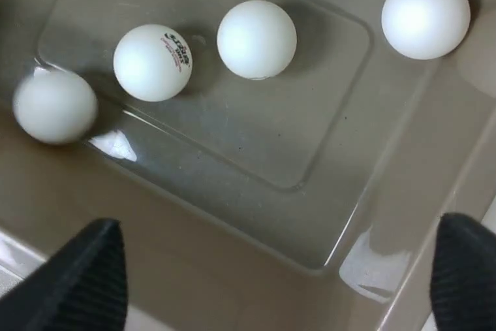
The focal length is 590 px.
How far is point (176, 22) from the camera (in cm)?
33.1
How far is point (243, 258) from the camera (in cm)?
31.2
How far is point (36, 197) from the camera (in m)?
0.28
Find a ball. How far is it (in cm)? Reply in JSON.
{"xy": [153, 54], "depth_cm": 29.6}
